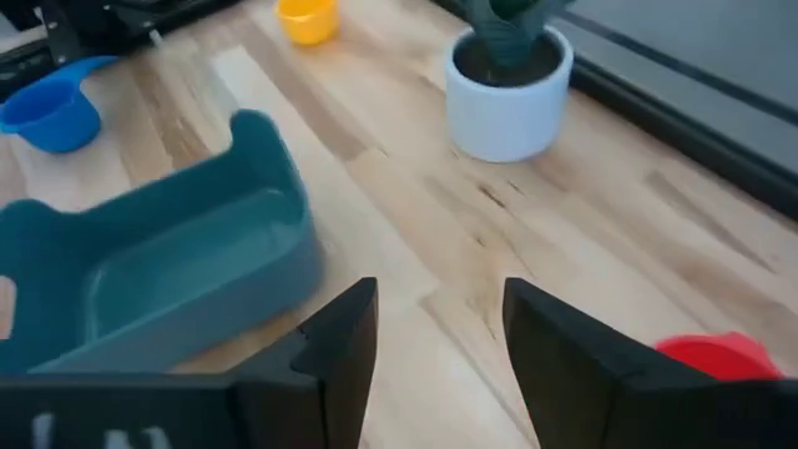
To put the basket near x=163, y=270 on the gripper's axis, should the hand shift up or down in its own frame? Down
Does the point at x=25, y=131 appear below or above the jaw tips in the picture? Above
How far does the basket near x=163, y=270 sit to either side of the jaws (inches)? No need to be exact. Left 8 in
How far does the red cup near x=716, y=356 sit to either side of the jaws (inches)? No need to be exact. Right 6 in
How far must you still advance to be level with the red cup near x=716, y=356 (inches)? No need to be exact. 3 in
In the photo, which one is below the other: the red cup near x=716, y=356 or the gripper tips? The red cup near x=716, y=356
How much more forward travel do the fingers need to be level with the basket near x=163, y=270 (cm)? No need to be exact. 19 cm
